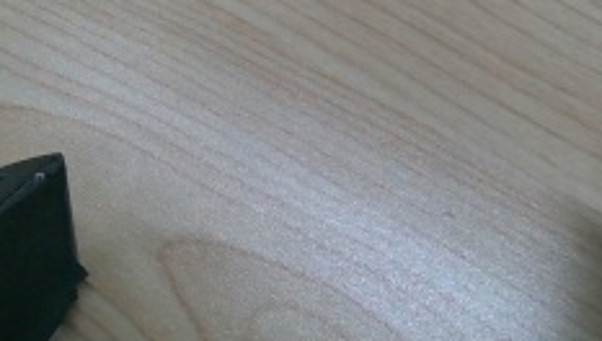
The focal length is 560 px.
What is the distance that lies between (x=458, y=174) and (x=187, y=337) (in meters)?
0.056

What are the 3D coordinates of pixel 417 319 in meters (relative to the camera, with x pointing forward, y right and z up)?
(0.095, 0.019, -0.025)

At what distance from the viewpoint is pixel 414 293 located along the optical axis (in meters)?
0.096

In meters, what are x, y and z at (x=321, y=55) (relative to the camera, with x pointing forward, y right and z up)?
(0.115, 0.004, 0.024)

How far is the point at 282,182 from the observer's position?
0.343 ft

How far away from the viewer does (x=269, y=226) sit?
101 millimetres

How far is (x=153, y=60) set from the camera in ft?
0.378

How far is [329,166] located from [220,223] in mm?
23

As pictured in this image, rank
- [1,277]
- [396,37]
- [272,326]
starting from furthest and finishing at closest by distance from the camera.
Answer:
[396,37], [272,326], [1,277]

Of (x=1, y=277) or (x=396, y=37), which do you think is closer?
(x=1, y=277)

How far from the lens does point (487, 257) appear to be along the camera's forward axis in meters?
0.099

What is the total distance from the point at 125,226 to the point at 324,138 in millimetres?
40

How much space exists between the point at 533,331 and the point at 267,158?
0.055 m

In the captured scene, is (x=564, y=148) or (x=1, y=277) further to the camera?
(x=564, y=148)

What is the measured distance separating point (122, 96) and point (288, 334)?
56 millimetres

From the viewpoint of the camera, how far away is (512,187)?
10.4 centimetres

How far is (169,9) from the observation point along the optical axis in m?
0.120

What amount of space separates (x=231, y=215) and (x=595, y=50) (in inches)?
3.25

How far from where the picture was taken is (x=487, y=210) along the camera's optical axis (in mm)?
102

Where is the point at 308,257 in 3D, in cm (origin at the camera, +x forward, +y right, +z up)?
(9.9, 0.1, -1.5)

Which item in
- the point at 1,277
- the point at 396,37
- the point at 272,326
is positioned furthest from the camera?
the point at 396,37

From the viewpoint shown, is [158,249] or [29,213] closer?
[29,213]

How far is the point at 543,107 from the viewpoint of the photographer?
0.363 feet
